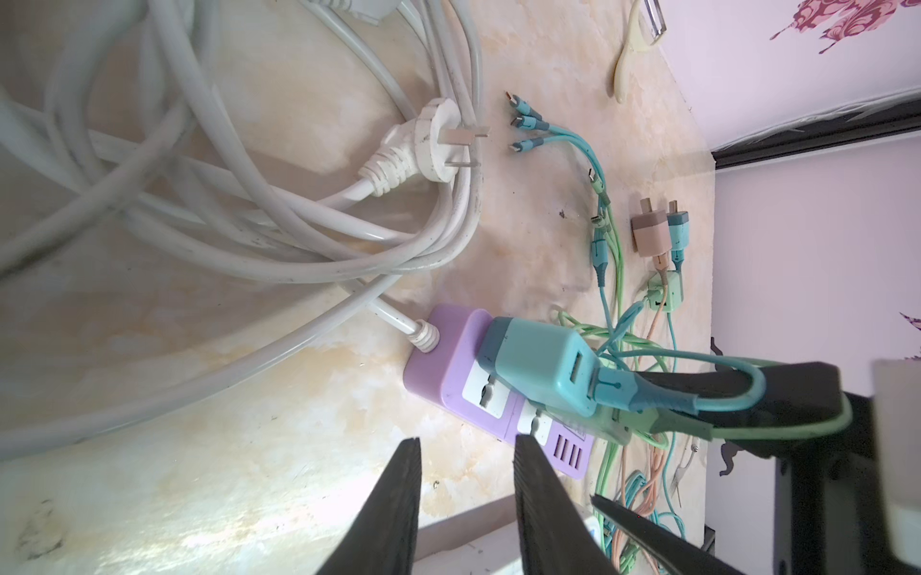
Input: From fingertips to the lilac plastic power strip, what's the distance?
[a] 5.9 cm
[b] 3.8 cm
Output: [a] 5.9 cm
